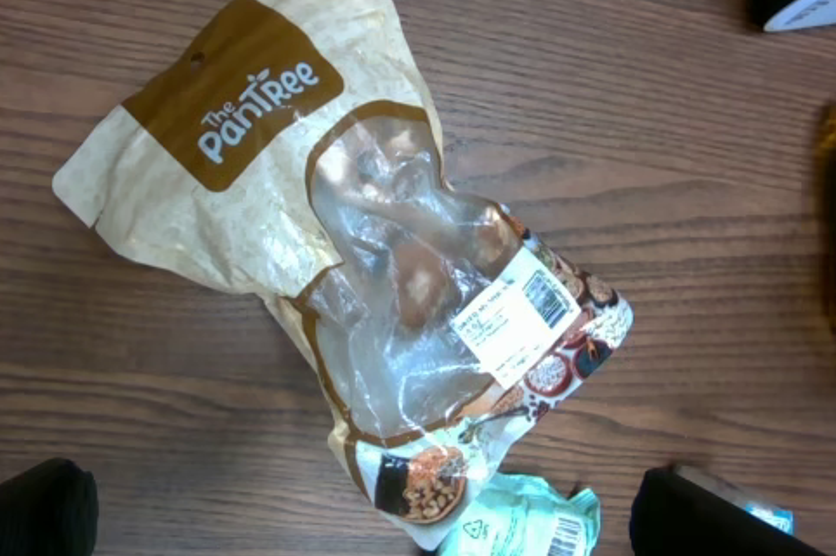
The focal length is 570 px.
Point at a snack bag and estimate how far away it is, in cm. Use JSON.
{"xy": [255, 181], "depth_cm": 19.9}
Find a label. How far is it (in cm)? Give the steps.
Location: (517, 317)
Edge pixels: (479, 357), (555, 278)
Size in the image = √((555 - 479)² + (357 - 278)²) = 110 px
Real size ≈ 4.6 cm
Depth = focal length × real size / size in the image = 570 × 4.6 / 110 = 23.8 cm
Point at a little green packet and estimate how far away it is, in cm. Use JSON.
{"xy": [521, 541], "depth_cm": 25.8}
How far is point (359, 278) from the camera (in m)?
0.222
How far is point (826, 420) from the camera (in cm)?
31.0
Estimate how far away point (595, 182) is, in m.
0.275
